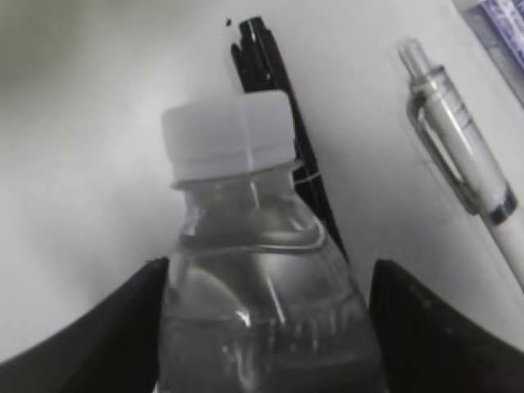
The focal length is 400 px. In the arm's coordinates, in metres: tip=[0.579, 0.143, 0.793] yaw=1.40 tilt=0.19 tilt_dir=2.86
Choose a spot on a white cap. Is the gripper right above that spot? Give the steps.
White cap: pixel (225, 135)
Going straight down, the gripper lands at: (271, 300)
Offset right in the image ≈ -0.014 m
Offset up in the image ≈ 0.049 m
Image right, in the arm's axes = (cos(yaw), sin(yaw)) = (cos(1.40), sin(1.40)) = (0.170, 0.985)
Image up, in the arm's axes = (-sin(yaw), cos(yaw)) = (-0.985, 0.170)
Move = offset right * image right + offset up * image up = -0.014 * (0.170, 0.985) + 0.049 * (-0.985, 0.170) = (-0.051, -0.005) m
Goal = tip + move = (0.579, 0.143) + (-0.051, -0.005) = (0.528, 0.138) m
Distance to move = sqrt((-0.051)^2 + (-0.005)^2) = 0.051 m
Lined up (within 0.02 m)? 0.051 >= 0.02, so no
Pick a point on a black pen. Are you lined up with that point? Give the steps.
Black pen: pixel (313, 187)
Going straight down, the gripper lands at: (271, 300)
Offset right in the image ≈ 0.014 m
Offset up in the image ≈ 0.032 m
Image right, in the arm's axes = (cos(yaw), sin(yaw)) = (cos(1.40), sin(1.40)) = (0.170, 0.985)
Image up, in the arm's axes = (-sin(yaw), cos(yaw)) = (-0.985, 0.170)
Move = offset right * image right + offset up * image up = 0.014 * (0.170, 0.985) + 0.032 * (-0.985, 0.170) = (-0.029, 0.019) m
Goal = tip + move = (0.579, 0.143) + (-0.029, 0.019) = (0.550, 0.162) m
Distance to move = sqrt((-0.029)^2 + 0.019^2) = 0.035 m
Lined up (within 0.02 m)? 0.035 >= 0.02, so no
